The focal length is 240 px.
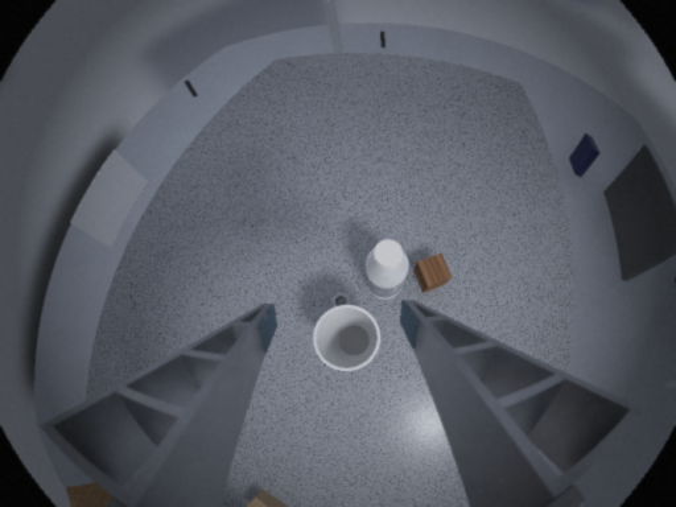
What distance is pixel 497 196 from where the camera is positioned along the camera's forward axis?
1.217 feet

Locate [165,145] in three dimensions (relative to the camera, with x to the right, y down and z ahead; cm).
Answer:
(-180.5, -112.7, 182.3)

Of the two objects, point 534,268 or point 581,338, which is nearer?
point 534,268

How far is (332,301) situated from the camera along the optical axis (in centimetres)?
33.3

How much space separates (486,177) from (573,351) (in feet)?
3.51

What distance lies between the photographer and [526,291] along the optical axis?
297 mm

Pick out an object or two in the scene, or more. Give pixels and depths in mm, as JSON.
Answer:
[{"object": "cup", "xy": [347, 338], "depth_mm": 318}, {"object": "nut", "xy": [341, 296], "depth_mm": 337}, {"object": "block", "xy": [432, 272], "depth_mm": 301}, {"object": "bottle", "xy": [386, 273], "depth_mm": 252}]

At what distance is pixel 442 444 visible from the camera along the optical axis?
0.770 ft

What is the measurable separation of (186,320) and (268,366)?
0.633 ft

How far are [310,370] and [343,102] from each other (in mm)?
627

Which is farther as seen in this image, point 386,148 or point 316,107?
point 316,107

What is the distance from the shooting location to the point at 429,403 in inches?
10.44

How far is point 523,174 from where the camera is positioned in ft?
1.25

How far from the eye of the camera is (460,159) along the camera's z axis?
416mm

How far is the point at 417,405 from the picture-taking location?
26.7cm

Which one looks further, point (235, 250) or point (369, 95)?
point (369, 95)

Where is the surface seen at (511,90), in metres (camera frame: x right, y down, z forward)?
(0.597, -0.561, 0.513)

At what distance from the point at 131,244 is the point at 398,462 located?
2.573ft
